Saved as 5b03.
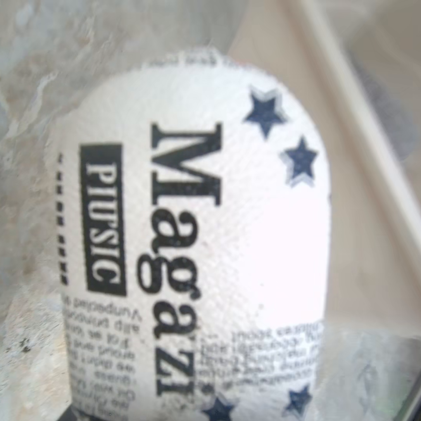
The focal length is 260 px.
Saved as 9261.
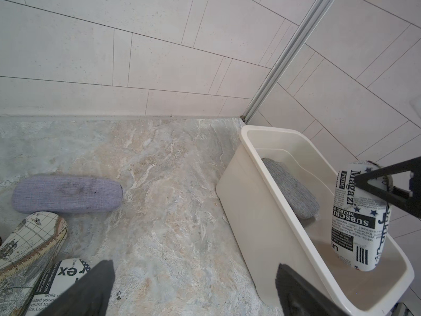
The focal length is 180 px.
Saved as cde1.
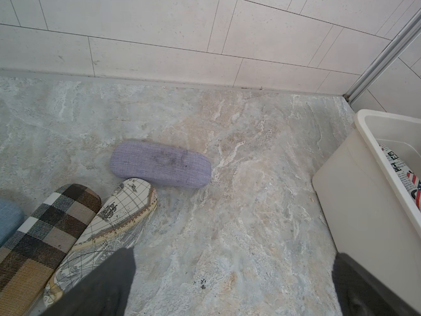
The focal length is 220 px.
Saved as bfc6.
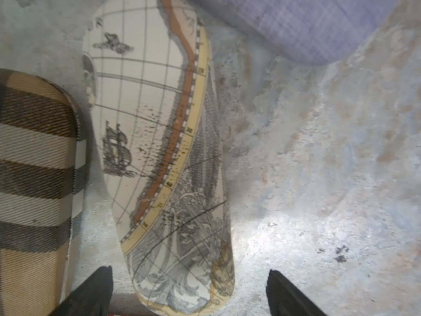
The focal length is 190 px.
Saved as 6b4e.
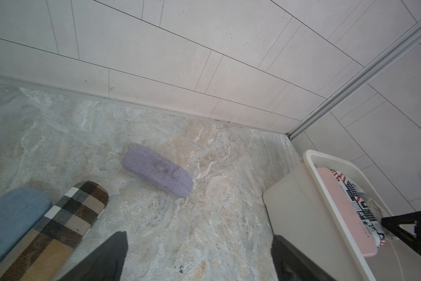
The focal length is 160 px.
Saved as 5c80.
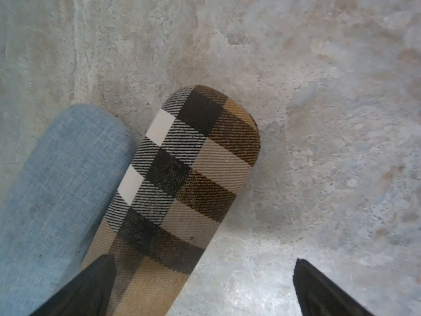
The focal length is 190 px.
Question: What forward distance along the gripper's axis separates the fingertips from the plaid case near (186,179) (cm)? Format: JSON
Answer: {"answer_cm": 1.8}

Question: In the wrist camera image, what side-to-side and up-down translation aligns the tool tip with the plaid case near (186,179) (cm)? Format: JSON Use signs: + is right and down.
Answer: {"right_cm": -1.0, "down_cm": -3.2}

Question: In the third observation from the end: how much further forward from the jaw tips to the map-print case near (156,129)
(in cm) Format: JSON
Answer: {"answer_cm": 1.4}

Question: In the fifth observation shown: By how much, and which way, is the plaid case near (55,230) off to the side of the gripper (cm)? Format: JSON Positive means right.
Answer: {"right_cm": -20.2}

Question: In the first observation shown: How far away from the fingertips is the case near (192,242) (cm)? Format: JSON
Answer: {"answer_cm": 6.3}

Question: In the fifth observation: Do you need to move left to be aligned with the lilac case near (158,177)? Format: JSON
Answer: {"answer": true}

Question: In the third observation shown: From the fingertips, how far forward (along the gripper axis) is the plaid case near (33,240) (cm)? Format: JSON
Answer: {"answer_cm": 9.9}

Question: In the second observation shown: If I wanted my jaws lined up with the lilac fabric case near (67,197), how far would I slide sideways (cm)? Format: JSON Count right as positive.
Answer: {"right_cm": -21.2}

